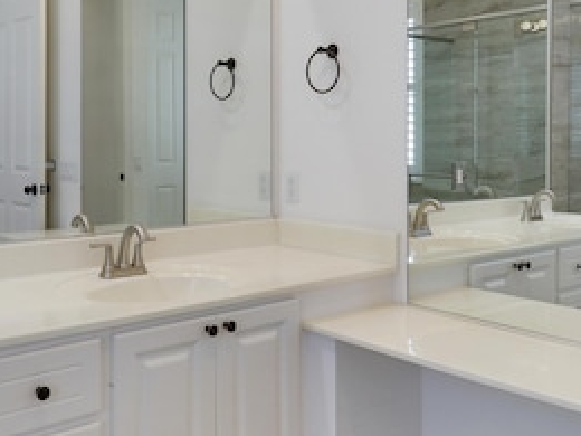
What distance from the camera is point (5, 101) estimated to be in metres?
1.94

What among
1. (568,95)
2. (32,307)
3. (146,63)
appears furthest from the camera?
(146,63)

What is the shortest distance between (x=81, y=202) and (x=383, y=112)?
1016 mm

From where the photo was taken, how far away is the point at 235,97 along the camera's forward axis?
253 centimetres

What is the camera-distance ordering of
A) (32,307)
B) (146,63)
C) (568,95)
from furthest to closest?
1. (146,63)
2. (568,95)
3. (32,307)

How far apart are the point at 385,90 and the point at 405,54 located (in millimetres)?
130

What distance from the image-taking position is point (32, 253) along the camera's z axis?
1967 mm

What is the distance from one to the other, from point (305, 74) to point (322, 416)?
116cm

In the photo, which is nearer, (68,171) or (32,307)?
(32,307)

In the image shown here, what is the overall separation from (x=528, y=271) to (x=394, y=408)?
0.59 metres

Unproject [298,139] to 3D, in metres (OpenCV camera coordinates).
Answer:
(0.02, -0.29, 2.55)

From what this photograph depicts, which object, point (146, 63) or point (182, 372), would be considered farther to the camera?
point (146, 63)

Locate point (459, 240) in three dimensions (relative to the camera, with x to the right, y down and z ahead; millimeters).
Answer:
(502, 59, 2211)

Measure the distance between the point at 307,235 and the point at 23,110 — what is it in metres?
1.08

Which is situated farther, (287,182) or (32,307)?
(287,182)

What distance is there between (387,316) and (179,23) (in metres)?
1.23

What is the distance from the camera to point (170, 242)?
7.58 ft

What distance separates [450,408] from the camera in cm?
231

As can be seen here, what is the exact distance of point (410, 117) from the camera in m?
2.21

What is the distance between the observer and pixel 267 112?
2.59 metres

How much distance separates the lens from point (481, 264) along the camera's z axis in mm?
2187

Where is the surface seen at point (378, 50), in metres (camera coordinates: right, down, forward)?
(0.28, -0.55, 2.26)

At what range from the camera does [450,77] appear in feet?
7.09
